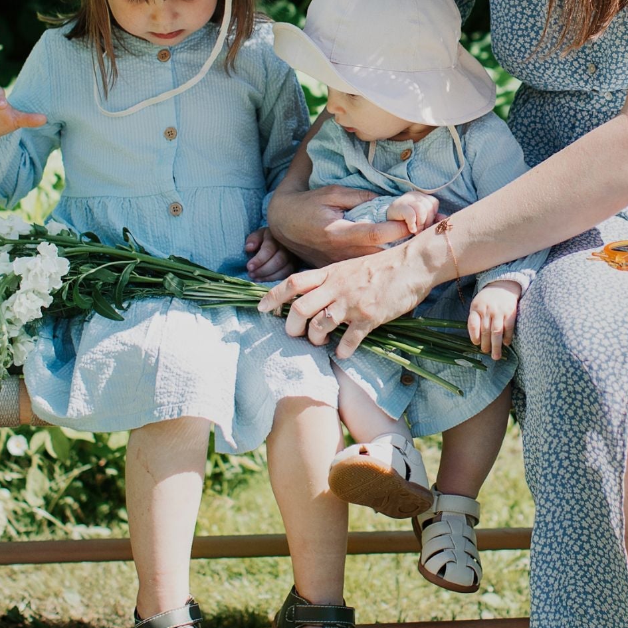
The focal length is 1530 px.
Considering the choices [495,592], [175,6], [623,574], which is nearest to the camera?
[623,574]

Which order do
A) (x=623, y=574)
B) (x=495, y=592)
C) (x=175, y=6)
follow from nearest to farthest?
(x=623, y=574) < (x=175, y=6) < (x=495, y=592)

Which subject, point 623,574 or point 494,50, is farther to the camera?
point 494,50

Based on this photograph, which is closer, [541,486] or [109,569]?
[541,486]

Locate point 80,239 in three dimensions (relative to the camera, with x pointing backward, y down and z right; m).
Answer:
(-2.25, -0.11, -0.34)

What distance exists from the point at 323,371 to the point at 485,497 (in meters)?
1.19

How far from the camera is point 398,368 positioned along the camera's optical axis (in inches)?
83.4

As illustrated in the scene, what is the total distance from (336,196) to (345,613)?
59cm

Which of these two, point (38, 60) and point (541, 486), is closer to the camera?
point (541, 486)

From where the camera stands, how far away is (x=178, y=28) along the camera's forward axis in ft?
7.54

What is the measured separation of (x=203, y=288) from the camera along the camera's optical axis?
2.12 metres

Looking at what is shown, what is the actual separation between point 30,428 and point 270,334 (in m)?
1.11

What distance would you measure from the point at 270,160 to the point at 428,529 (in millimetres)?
696

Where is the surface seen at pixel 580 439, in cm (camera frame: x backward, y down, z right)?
(-188, 16, 33)

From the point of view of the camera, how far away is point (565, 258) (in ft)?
6.66

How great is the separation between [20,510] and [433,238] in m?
1.32

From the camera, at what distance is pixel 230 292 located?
2127 millimetres

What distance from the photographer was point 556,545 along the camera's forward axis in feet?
6.27

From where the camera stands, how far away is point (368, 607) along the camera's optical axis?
2775 millimetres

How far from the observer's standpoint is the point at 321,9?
7.22 ft

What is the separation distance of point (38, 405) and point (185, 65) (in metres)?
0.61

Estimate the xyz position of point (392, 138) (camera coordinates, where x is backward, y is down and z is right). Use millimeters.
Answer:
(-2240, -258, 115)

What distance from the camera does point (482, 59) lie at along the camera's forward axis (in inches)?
134
